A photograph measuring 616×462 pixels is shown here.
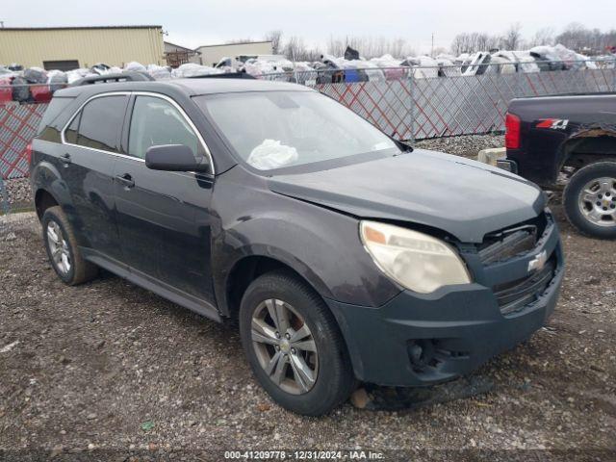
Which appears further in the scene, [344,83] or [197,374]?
[344,83]

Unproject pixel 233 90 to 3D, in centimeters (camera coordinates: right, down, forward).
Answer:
(-50, -94, 346)

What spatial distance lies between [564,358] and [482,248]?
1.23m

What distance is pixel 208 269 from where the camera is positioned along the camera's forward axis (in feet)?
9.83

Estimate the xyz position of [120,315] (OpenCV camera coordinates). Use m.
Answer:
(-1.47, 0.66, 4.03)

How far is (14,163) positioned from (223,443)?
9.46 metres

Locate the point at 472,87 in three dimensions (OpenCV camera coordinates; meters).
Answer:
(4.09, -3.59, 12.84)

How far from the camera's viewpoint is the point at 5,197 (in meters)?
7.64

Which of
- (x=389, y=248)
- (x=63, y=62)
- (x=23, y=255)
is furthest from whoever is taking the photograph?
(x=63, y=62)

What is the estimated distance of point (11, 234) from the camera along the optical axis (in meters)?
6.43

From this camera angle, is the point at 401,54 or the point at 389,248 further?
the point at 401,54

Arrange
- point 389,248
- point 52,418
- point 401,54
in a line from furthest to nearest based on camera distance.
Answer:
point 401,54
point 52,418
point 389,248

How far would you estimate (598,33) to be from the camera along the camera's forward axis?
64188 millimetres

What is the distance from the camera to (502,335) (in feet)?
7.80

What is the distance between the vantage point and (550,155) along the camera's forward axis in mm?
5137

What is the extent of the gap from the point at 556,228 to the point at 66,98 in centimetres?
399

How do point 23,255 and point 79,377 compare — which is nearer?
point 79,377

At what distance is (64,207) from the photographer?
4.30 m

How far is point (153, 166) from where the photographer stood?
115 inches

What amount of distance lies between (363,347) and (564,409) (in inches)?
47.4

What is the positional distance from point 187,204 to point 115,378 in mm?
1177

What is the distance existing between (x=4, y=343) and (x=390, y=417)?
279 centimetres

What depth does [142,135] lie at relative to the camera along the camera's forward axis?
3.54 metres
